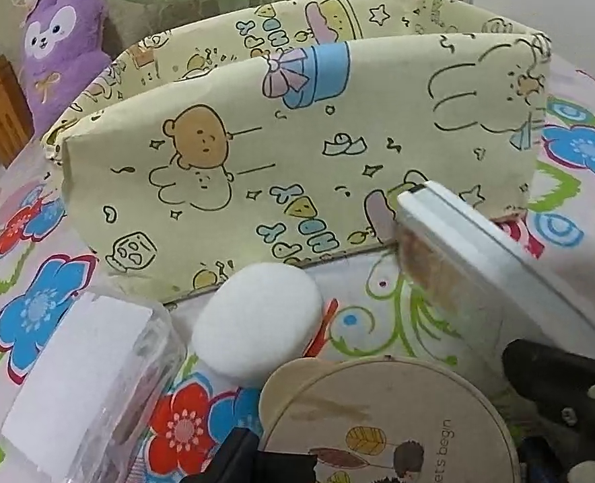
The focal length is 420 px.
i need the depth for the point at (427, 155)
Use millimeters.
Estimated at 151 mm.
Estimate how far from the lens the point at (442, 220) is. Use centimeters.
I'd estimate 13.6 cm.
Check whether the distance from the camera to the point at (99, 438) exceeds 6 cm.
Yes
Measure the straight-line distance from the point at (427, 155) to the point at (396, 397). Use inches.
3.6 in
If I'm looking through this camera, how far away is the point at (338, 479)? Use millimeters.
95 mm from the camera.
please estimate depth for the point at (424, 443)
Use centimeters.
Approximately 9.5 cm.
